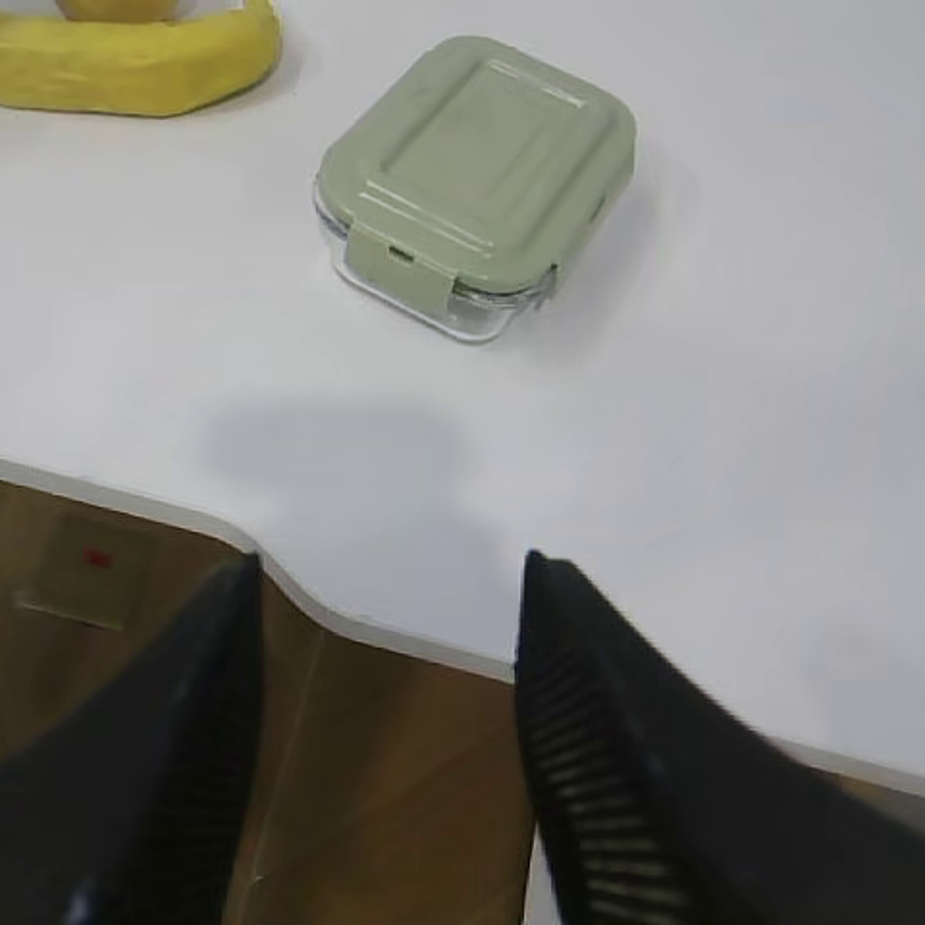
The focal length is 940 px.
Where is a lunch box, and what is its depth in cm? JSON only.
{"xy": [476, 176], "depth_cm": 38.4}
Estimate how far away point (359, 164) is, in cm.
37.7
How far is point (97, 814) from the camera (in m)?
0.068
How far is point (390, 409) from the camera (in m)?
0.388
